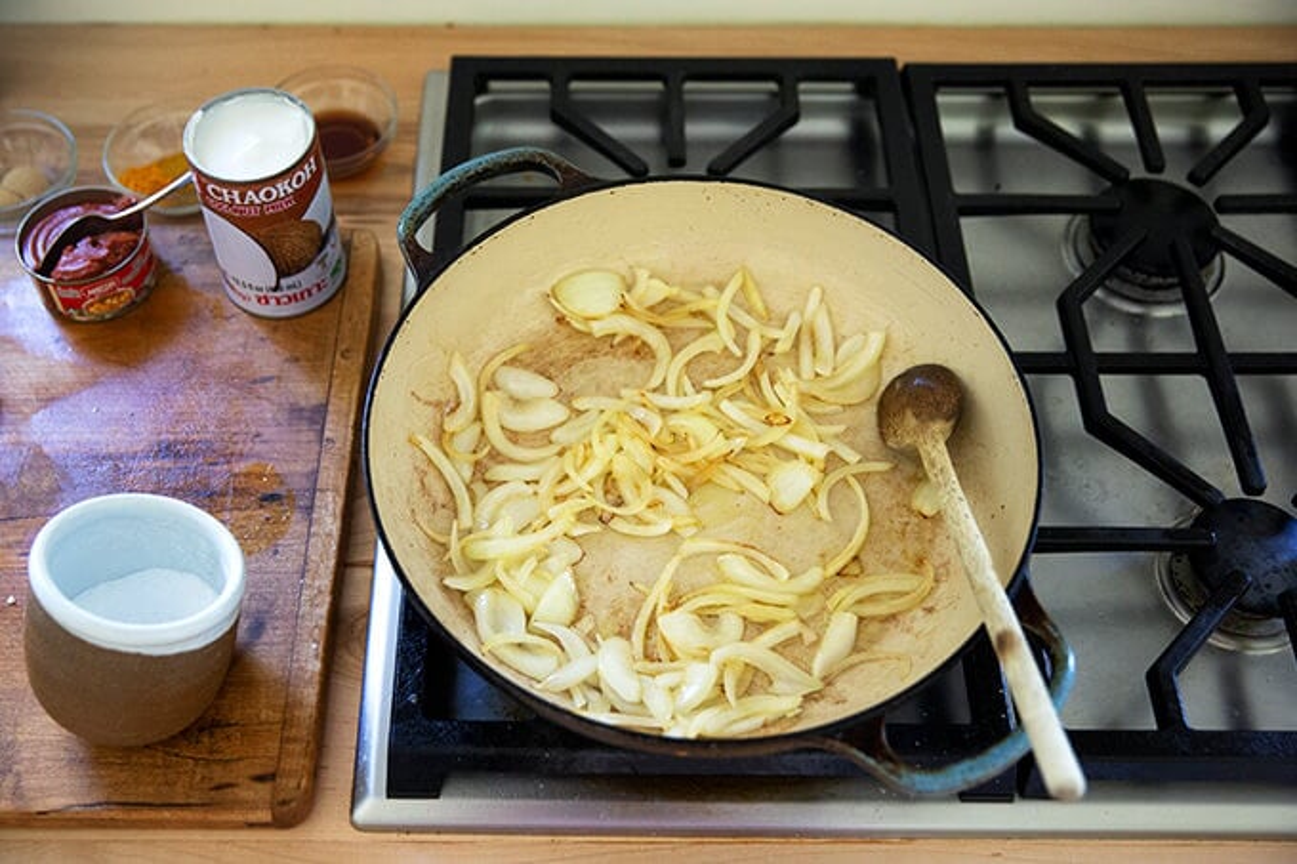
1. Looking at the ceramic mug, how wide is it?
Roughly 0.091 m
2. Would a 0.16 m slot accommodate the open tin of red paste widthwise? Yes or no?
Yes
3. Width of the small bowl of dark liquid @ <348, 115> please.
Roughly 0.061 m
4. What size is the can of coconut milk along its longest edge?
Roughly 0.115 m
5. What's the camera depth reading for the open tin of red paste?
Roughly 1.042 m
